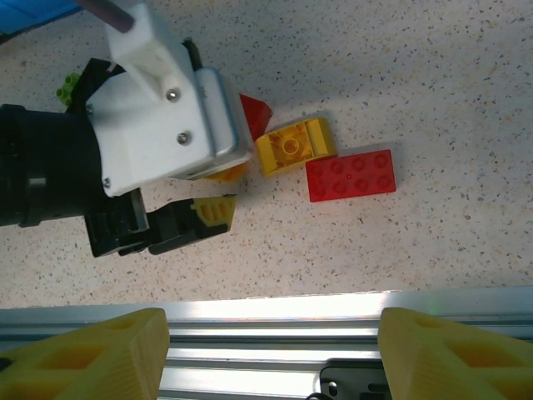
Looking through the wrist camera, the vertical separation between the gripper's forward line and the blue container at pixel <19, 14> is 3.9 inches up.
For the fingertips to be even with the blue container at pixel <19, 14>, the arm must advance 11.9 inches.
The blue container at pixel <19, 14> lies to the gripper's left.
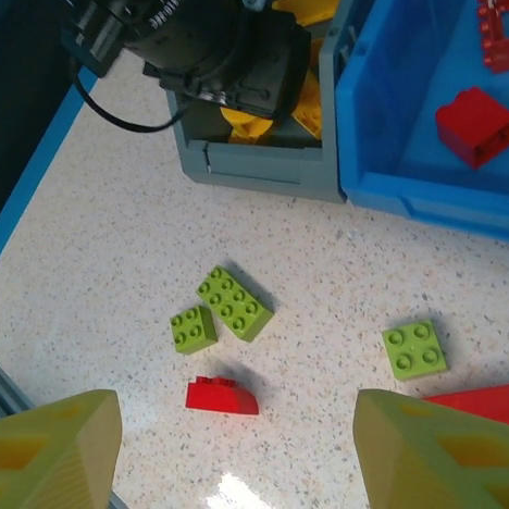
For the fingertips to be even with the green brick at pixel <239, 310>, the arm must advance 8.6 inches.
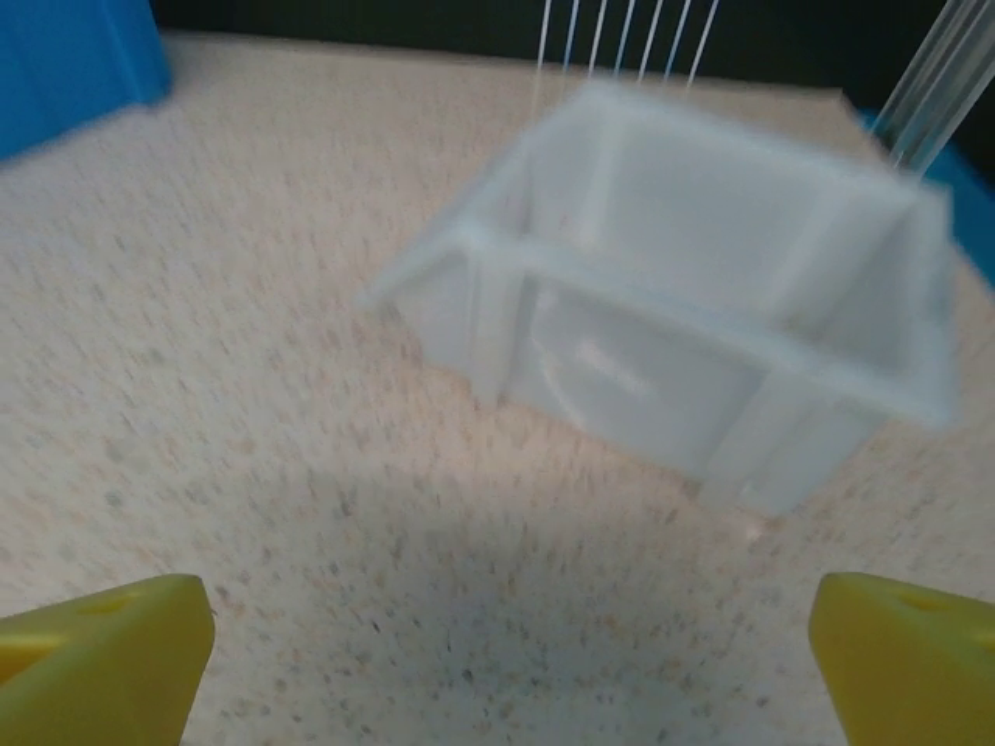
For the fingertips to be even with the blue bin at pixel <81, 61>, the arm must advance 11.0 inches.
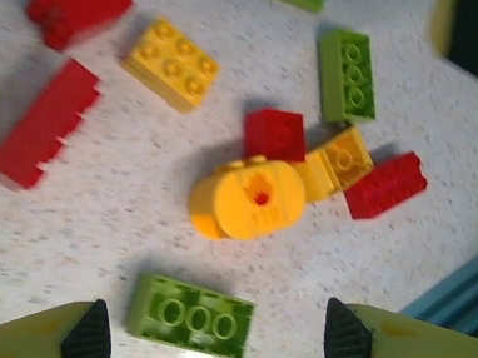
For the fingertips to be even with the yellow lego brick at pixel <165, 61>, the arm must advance 7.7 inches.
